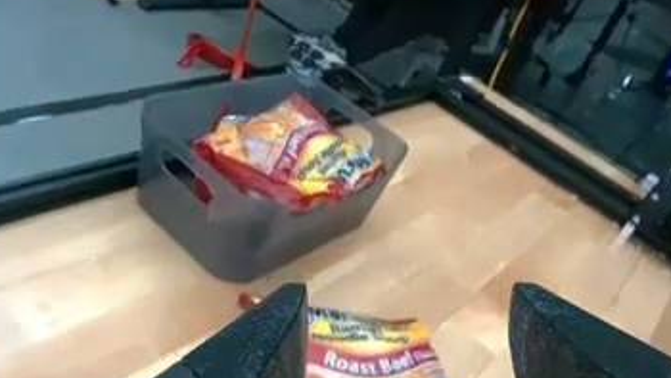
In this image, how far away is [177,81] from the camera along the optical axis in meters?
2.439

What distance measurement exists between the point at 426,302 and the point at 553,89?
10.291 ft

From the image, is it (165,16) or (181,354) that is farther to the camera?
(165,16)

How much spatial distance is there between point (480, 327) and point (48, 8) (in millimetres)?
2577

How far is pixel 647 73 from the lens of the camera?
10.308 feet

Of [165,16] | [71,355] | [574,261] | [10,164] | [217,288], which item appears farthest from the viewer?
[165,16]

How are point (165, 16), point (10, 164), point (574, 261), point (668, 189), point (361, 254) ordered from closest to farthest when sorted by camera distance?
1. point (361, 254)
2. point (574, 261)
3. point (668, 189)
4. point (10, 164)
5. point (165, 16)

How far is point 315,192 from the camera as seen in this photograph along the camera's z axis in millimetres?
455

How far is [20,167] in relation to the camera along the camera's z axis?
1753 millimetres

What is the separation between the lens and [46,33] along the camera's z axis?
2.400 m

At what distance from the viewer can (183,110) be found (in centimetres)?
47.8

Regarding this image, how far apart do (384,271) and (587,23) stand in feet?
10.089

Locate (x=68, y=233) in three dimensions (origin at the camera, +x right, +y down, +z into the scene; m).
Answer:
(-0.184, 0.030, 0.430)

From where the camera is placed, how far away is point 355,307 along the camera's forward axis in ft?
1.533

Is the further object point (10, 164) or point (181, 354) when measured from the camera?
point (10, 164)

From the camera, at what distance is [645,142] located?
125.95 inches

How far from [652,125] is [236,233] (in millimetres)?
3316

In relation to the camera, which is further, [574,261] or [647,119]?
[647,119]

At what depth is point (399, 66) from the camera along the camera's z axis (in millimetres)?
2950

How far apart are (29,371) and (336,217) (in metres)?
0.243

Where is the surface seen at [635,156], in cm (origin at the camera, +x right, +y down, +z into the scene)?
(155.9, -16.9, 318.1)

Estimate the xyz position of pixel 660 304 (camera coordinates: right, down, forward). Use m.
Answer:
(0.335, 0.119, 0.628)

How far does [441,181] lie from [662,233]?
0.282 meters
